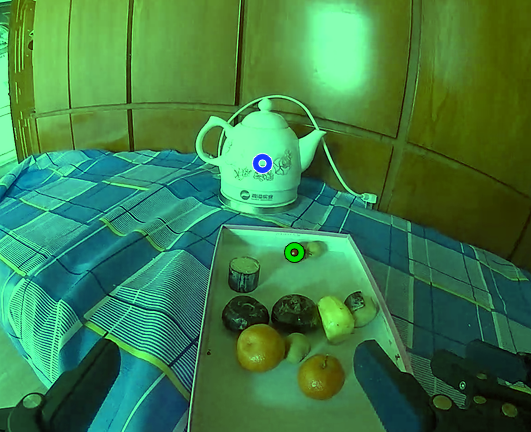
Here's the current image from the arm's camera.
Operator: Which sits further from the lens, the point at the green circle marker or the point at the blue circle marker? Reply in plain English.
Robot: Out of the point at the blue circle marker and the point at the green circle marker, the one further from the camera is the point at the blue circle marker.
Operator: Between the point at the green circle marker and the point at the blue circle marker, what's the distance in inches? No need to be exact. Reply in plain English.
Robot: The real-world distance between the point at the green circle marker and the point at the blue circle marker is approximately 7 inches.
